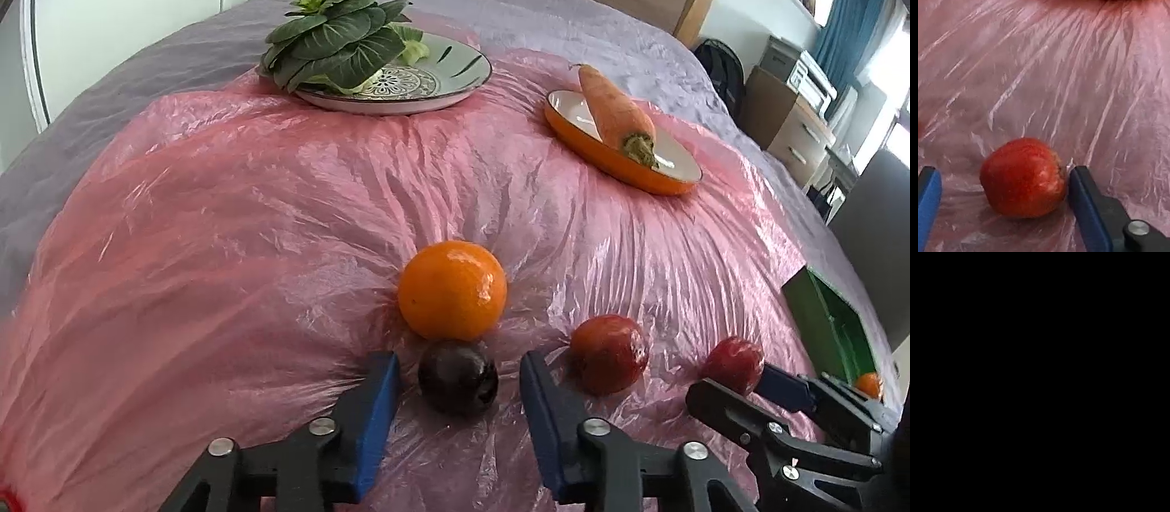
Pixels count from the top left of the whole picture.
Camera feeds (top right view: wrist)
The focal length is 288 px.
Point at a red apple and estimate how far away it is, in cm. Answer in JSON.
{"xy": [1023, 177], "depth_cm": 10.2}
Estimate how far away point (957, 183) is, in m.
0.128
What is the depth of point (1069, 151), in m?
0.125
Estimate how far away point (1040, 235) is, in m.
0.104
